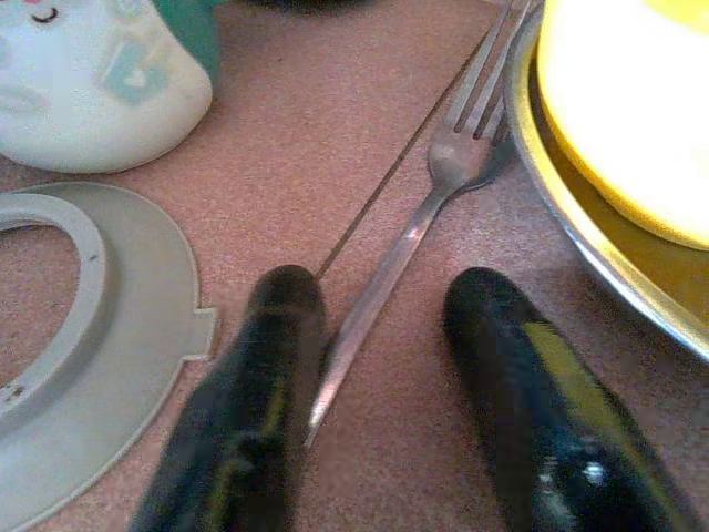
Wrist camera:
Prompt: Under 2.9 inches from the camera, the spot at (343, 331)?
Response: Nope

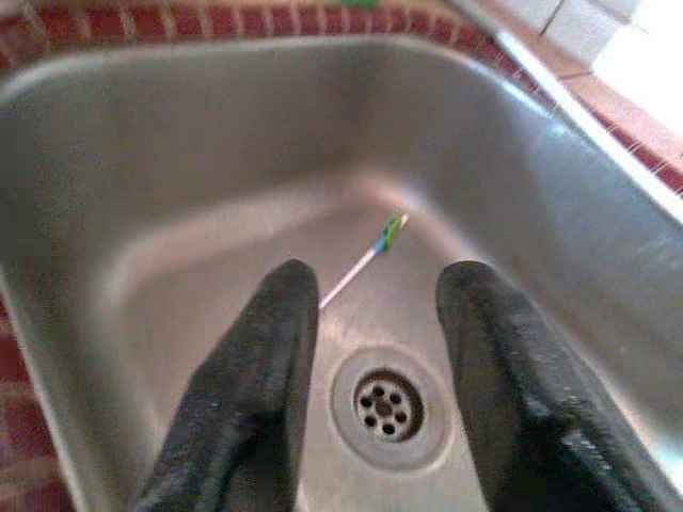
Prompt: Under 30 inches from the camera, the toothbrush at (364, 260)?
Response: Yep

